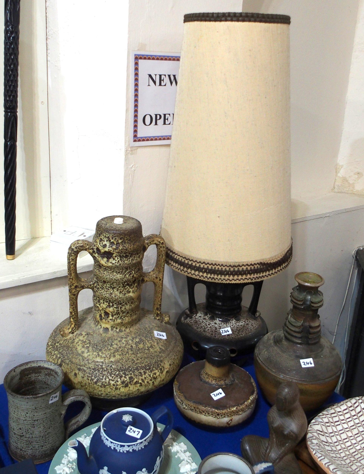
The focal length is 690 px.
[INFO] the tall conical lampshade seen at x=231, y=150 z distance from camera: 110.0 centimetres
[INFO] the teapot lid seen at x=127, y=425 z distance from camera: 97.6 centimetres
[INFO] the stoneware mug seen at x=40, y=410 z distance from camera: 100.8 centimetres
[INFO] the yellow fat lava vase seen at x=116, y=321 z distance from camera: 112.1 centimetres
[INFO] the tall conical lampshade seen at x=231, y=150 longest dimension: 48.8 centimetres
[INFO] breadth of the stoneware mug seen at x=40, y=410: 12.1 centimetres
